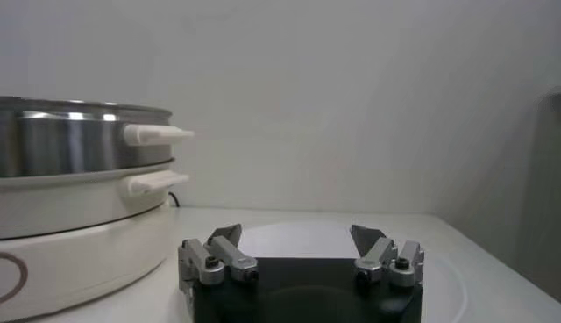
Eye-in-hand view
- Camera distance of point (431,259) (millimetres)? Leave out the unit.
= 383
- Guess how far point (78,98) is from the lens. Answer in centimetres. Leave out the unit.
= 74.1
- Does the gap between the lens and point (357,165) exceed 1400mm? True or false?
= False
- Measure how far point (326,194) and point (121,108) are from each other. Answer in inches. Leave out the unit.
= 19.6
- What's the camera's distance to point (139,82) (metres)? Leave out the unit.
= 0.720
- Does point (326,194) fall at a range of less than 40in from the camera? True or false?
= True
